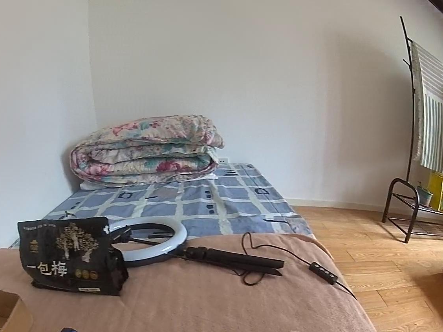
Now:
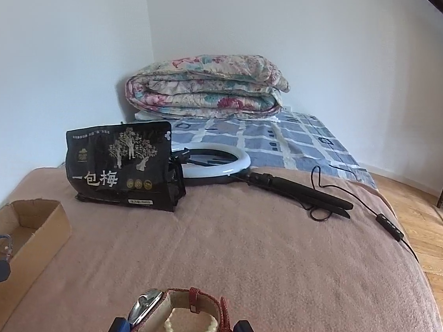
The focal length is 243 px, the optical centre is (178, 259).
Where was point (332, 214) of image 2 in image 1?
[265, 275]
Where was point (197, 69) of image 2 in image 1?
[135, 136]
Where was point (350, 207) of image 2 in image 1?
[282, 265]
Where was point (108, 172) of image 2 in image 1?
[58, 263]
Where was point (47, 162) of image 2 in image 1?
[2, 239]
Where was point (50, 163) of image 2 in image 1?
[4, 242]
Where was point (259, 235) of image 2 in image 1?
[196, 310]
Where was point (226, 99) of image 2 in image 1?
[164, 163]
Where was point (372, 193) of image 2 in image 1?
[307, 240]
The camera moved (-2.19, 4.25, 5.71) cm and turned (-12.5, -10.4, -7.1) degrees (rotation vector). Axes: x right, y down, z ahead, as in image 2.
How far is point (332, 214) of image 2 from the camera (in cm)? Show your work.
In image 1: (265, 275)
Lens distortion: too large to triangulate
Depth by eye ≈ 36.7 cm
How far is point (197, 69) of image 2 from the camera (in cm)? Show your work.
In image 1: (135, 136)
Lens distortion: too large to triangulate
Depth by eye ≈ 79.5 cm
